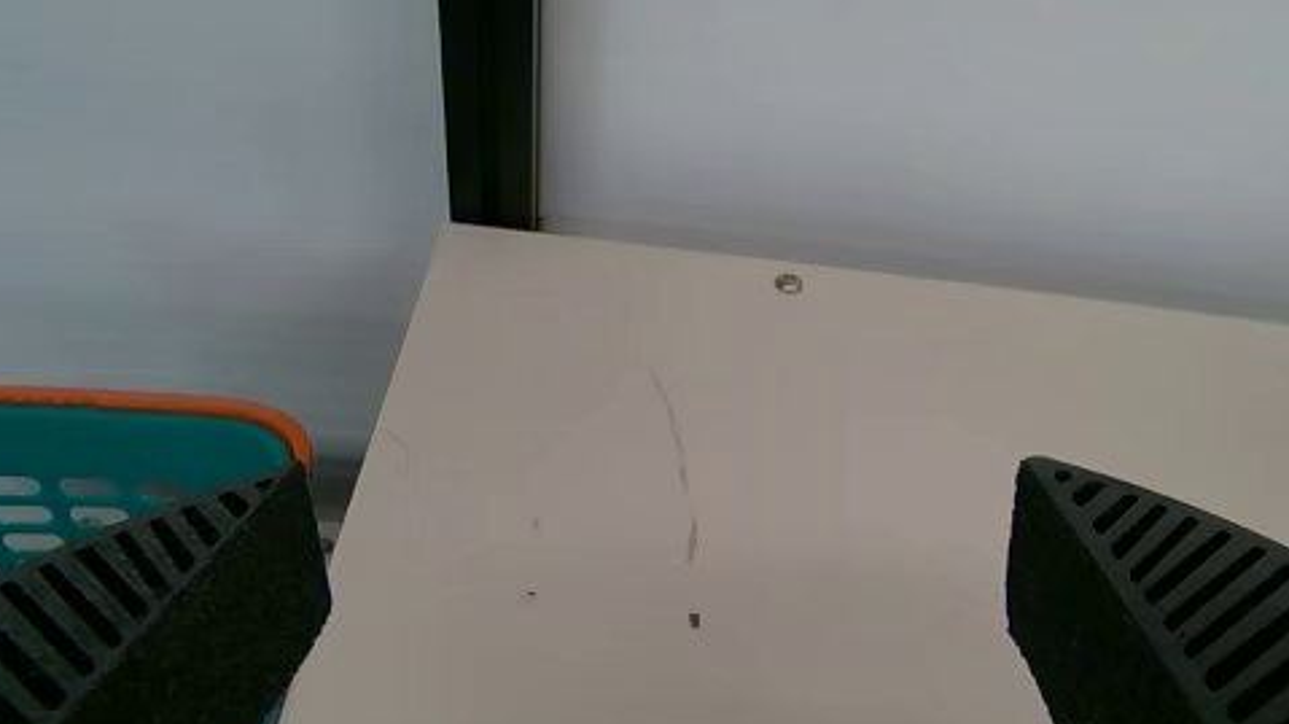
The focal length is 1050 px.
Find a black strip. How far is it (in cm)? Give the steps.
Location: (507, 143)
Endpoints: (442, 39), (536, 39)
Apparent span = 536 - 442 = 94 px
True span ≈ 4.0 cm
Distance from the camera = focal length × true span / apparent span = 1050 × 4.0 / 94 = 44.7 cm
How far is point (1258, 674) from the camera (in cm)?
8.6
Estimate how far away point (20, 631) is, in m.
0.090
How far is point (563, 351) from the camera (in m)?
0.460
